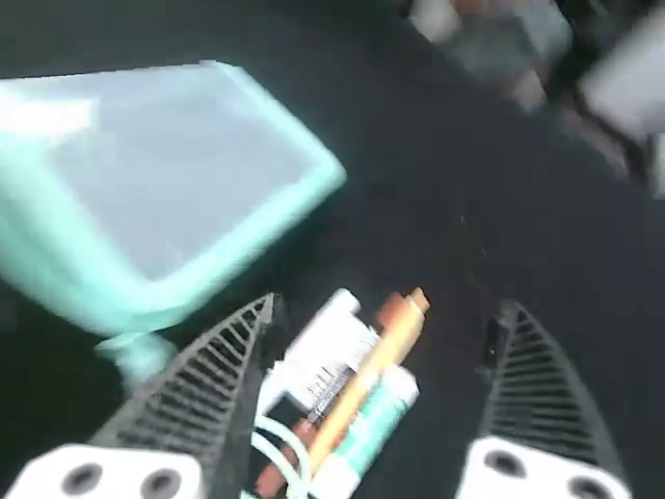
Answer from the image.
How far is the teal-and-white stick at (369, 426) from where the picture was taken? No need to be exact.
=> ~10 inches
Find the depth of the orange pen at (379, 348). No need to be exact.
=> ~11 inches
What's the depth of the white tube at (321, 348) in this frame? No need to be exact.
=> ~11 inches
